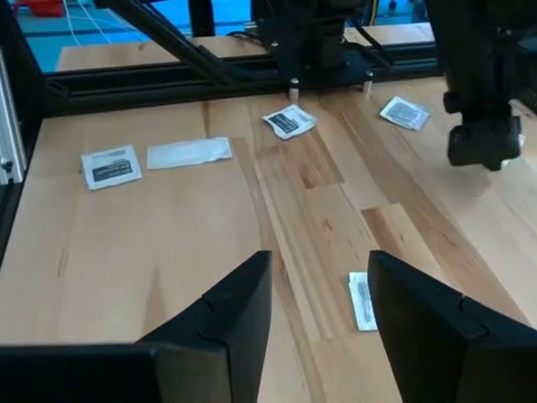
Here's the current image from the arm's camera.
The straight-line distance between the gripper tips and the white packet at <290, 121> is 35.1 centimeters.
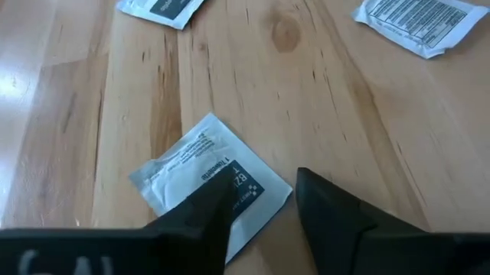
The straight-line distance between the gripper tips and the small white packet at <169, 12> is 11.1 centimeters.
